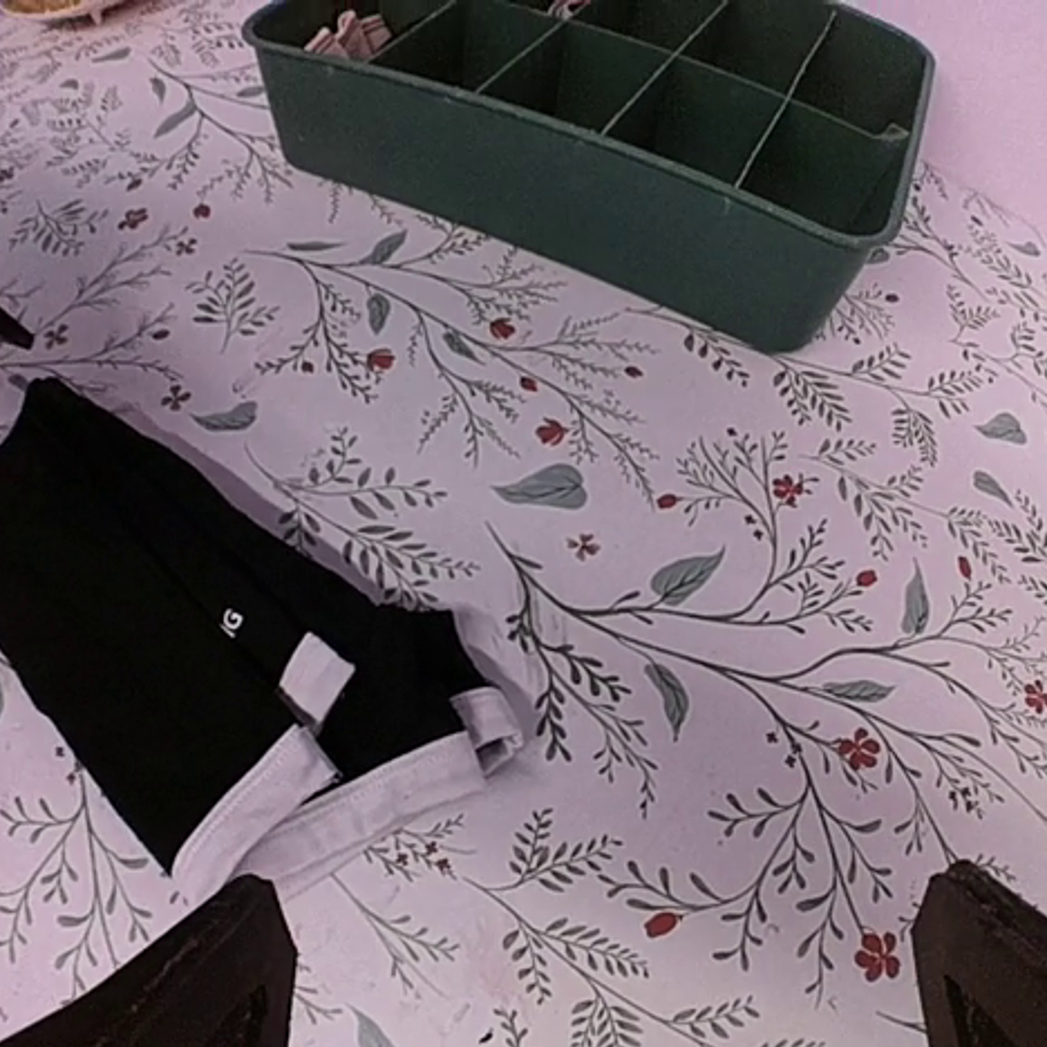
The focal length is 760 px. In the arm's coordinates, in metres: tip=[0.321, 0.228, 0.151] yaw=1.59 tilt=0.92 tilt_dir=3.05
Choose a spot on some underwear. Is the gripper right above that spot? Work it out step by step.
Underwear: pixel (265, 717)
Where the gripper would land: (540, 904)
Gap right in the picture ≈ -0.085 m
Gap up in the picture ≈ 0.052 m
Picture right, in the arm's axes = (cos(yaw), sin(yaw)) = (cos(1.59), sin(1.59)) = (-0.019, 1.000)
Picture up, in the arm's axes = (-sin(yaw), cos(yaw)) = (-1.000, -0.019)
Move = gap right × picture right + gap up × picture up = -0.085 × (-0.019, 1.000) + 0.052 × (-1.000, -0.019) = (-0.050, -0.086) m
New position = tip + move = (0.321, 0.228) + (-0.050, -0.086) = (0.271, 0.142) m
Length of the move = √((-0.050)² + (-0.086)²) = 0.099 m
Lined up (within 0.02 m)? 0.099 ≥ 0.02, so no
